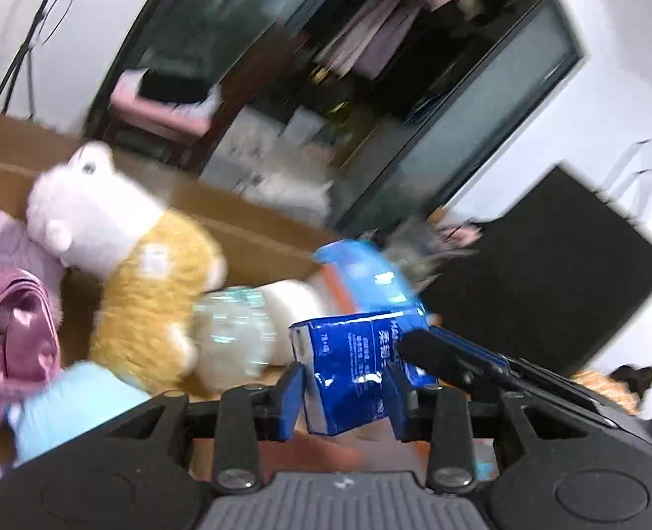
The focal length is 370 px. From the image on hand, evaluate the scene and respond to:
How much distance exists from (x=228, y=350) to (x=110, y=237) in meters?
0.09

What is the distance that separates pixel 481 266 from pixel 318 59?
9.284 feet

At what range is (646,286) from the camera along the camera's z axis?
1.027ft

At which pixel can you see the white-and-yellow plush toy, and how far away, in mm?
(140,267), 172 mm

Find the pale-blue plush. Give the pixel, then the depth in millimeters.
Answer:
[66,405], 117 millimeters

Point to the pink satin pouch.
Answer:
(13, 345)

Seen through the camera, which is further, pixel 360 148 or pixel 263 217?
pixel 360 148

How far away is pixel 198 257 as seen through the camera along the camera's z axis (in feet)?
0.64

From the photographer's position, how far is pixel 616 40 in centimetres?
174.8

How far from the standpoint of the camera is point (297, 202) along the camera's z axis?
234.1 cm

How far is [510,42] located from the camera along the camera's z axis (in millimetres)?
1771

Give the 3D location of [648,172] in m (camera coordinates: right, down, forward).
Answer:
(2.230, -0.686, 1.777)

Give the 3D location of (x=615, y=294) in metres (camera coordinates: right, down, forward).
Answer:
(0.351, 0.032, 0.347)

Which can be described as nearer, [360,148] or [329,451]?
[329,451]

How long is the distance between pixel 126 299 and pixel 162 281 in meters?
0.02

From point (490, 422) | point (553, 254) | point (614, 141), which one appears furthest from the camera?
point (614, 141)

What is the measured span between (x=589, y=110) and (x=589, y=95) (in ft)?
0.44

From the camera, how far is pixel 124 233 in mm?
168

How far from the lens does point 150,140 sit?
117.3cm

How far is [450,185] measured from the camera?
251.1 centimetres
